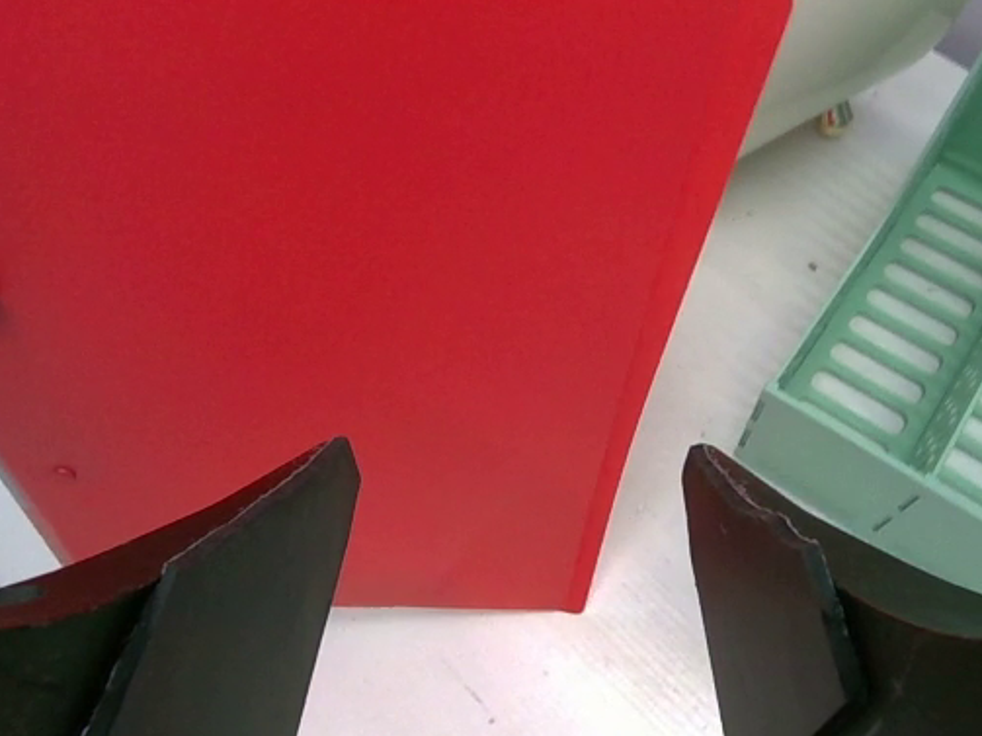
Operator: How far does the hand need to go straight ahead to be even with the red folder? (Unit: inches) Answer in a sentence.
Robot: To be level with the red folder, the gripper must still advance 3.2 inches.
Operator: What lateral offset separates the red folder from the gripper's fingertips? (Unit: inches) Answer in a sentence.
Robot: To be in line with the red folder, the fingertips should slide 2.6 inches to the left.
